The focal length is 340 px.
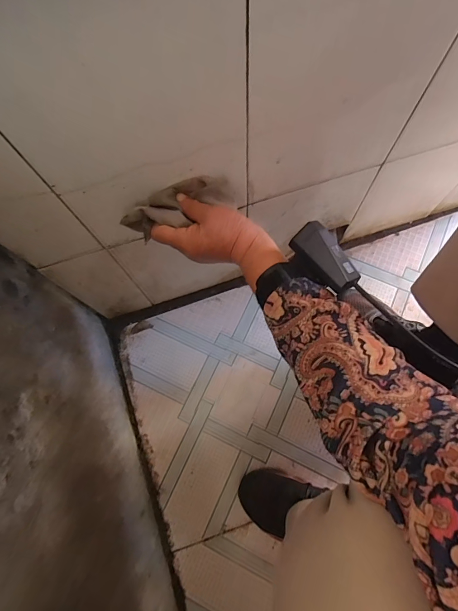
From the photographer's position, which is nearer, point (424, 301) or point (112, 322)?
point (424, 301)

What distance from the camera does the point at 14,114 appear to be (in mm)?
252

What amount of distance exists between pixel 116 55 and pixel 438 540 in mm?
339

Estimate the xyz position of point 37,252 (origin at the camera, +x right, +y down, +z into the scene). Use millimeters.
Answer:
(-236, -65, 414)

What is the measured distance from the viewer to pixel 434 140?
17.78 inches

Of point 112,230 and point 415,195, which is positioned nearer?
point 112,230

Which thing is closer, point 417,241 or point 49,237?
point 49,237

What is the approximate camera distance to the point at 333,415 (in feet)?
0.79

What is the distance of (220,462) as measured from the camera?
0.60 metres

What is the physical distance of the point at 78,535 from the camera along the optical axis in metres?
0.36

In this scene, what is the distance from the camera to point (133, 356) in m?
0.66

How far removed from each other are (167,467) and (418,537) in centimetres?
51.7

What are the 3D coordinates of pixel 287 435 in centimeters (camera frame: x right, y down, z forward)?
(10.4, 23.2, 60.1)

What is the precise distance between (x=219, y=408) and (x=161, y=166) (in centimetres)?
43.2

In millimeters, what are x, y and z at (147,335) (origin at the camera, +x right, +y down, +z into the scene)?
(-162, 60, 666)

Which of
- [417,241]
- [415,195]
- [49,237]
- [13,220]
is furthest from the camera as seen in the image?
[417,241]

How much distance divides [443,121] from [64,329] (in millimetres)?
573

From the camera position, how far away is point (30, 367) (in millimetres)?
364

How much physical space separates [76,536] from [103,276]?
0.33m

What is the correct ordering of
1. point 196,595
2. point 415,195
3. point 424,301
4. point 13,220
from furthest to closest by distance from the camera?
point 415,195 → point 196,595 → point 424,301 → point 13,220

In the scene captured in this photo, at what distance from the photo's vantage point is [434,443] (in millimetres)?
184

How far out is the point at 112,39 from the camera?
0.741 ft

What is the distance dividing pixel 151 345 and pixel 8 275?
316 mm
